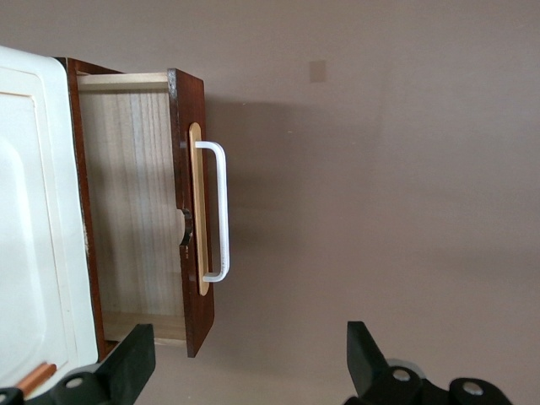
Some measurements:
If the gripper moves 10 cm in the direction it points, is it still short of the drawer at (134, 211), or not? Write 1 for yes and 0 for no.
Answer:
1
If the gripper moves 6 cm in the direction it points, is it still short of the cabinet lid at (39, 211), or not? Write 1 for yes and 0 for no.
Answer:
1
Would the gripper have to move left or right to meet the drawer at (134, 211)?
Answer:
left
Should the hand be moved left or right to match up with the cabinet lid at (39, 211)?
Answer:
left
